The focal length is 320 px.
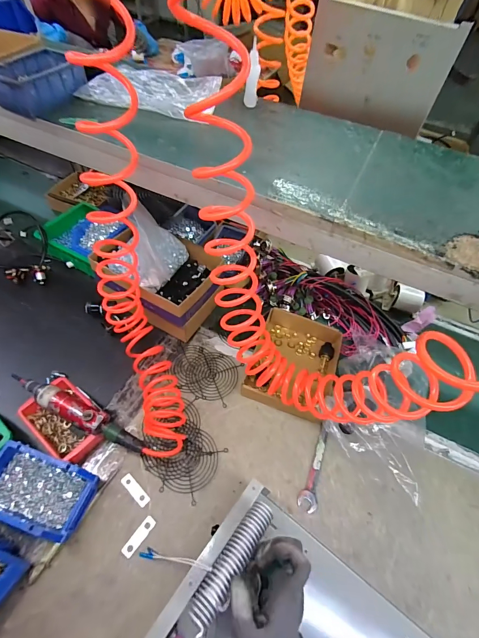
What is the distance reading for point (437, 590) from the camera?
0.510 meters

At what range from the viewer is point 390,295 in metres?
0.847

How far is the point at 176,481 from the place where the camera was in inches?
22.69

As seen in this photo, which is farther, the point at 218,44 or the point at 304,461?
the point at 218,44

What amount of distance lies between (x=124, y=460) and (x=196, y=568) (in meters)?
0.230

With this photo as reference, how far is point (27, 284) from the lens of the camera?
2.635 feet

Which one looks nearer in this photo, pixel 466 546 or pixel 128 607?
pixel 128 607

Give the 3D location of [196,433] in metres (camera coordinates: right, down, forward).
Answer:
(-0.086, 0.227, 0.627)

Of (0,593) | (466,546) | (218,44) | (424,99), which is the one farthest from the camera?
(218,44)

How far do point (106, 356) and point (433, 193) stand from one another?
711 mm

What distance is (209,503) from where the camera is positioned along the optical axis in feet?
1.847

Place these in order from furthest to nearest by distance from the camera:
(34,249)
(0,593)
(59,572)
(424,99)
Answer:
(34,249) → (424,99) → (59,572) → (0,593)

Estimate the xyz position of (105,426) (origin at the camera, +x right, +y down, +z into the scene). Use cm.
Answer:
(-23.1, 18.6, 54.6)

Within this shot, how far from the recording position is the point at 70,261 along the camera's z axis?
33.04 inches

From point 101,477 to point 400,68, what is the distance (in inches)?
39.68

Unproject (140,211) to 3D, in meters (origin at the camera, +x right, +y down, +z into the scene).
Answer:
(-0.220, -0.239, 0.702)

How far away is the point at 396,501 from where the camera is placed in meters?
0.576

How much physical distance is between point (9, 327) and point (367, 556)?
86.4 centimetres

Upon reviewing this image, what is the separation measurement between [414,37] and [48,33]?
165.9cm

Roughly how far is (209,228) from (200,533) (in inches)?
27.48

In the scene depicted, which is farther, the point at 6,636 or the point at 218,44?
the point at 218,44

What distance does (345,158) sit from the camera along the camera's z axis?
1.667 ft

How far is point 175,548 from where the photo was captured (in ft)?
1.724
